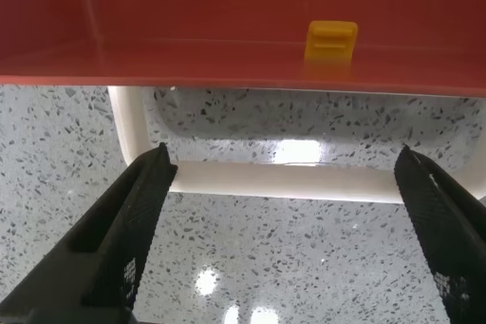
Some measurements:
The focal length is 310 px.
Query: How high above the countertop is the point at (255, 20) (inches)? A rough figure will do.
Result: It's 0 in up.
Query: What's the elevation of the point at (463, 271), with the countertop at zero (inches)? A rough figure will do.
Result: It's 3 in up.
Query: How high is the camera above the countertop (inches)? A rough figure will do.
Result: The camera is at 6 in.
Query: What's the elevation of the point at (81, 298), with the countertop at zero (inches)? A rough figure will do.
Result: Its height is 4 in.
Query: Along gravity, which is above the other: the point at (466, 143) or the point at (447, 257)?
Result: It's the point at (447, 257).
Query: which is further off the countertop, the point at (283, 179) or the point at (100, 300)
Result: The point at (100, 300) is higher.
